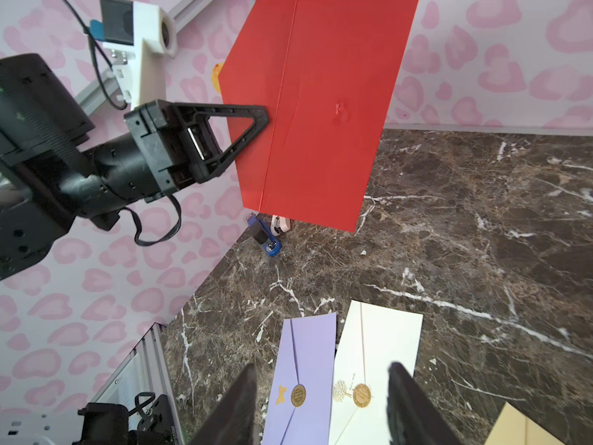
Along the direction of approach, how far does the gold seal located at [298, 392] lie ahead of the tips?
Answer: about 176mm
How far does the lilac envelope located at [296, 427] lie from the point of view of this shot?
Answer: about 353mm
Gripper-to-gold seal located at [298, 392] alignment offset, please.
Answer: 34mm left, 278mm down
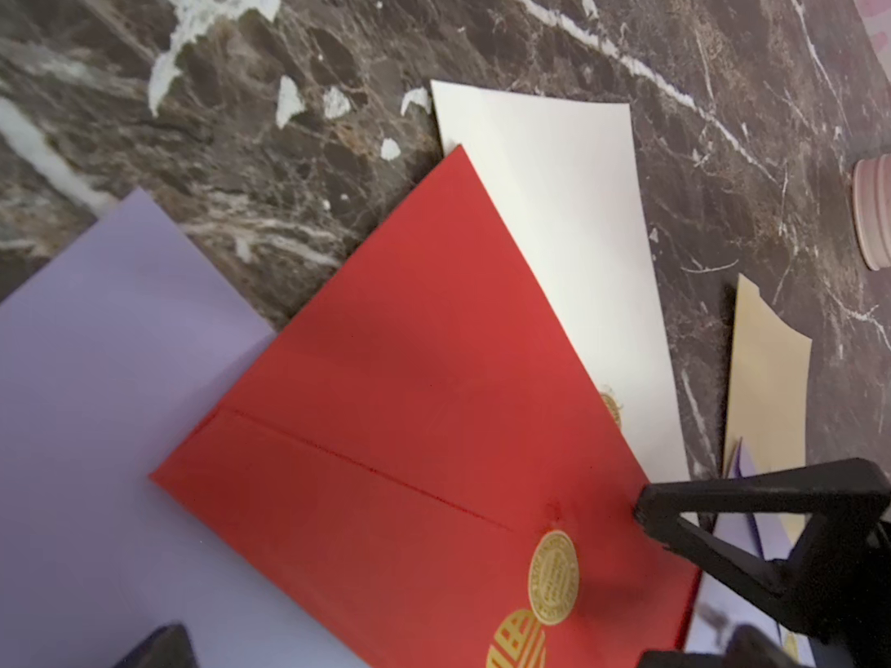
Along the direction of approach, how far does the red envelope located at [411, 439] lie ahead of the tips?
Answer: about 54mm
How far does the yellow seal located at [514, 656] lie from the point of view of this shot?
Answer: about 161mm
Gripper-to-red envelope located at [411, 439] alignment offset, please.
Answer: 12mm left, 3mm up
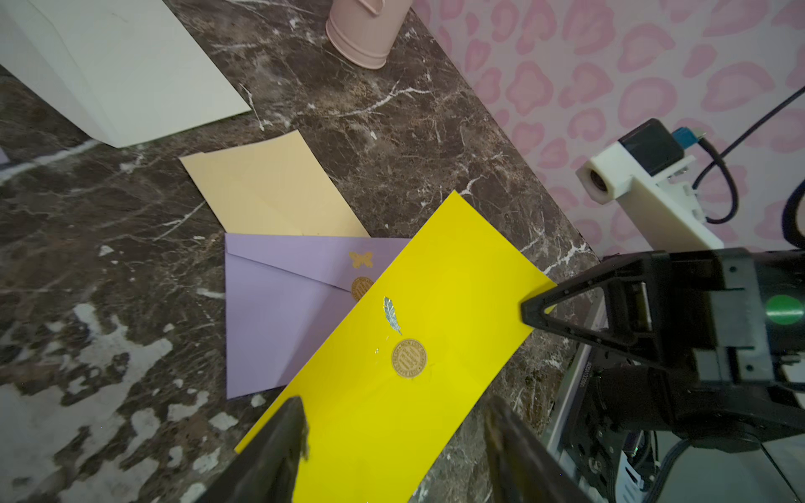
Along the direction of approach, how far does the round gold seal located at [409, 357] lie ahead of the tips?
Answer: about 86mm
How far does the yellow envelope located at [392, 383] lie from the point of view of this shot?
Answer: about 199mm
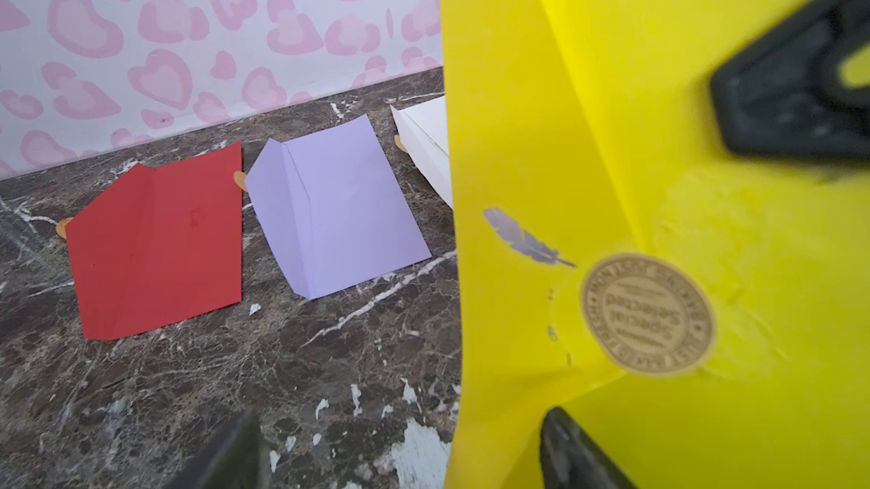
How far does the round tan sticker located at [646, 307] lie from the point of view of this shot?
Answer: about 80mm
